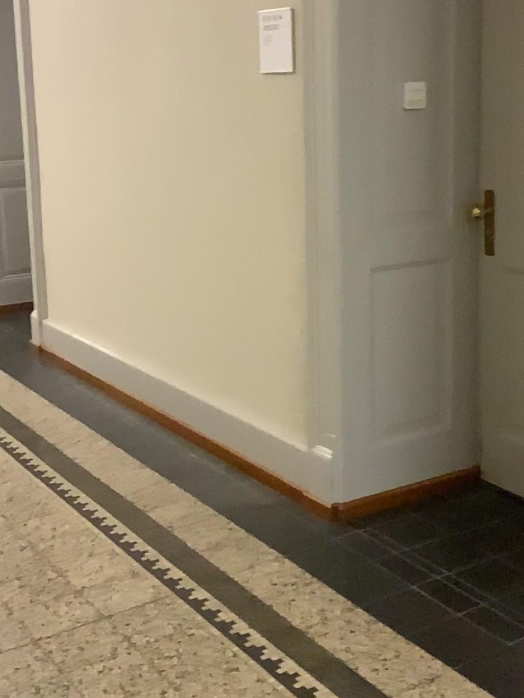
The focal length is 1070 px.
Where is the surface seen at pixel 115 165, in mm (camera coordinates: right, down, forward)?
(-674, -846, 4947)

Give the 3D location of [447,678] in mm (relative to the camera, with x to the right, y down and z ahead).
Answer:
(467, 822, 2742)

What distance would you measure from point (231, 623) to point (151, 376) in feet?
6.45

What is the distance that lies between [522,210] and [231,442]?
1.47 metres

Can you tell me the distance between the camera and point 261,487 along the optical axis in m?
4.01

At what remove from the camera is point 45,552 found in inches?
140

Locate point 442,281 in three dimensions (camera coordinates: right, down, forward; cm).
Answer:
(64, -24, 373)

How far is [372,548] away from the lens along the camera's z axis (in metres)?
3.50

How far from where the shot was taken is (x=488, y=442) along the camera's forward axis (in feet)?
12.7

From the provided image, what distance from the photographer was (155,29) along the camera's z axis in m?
4.45

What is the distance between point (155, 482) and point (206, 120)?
1394 mm

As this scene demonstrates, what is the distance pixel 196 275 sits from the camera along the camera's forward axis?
4412 millimetres

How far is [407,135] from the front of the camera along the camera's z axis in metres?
3.55

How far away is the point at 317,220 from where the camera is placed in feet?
11.8

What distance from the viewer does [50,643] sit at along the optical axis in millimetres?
3013
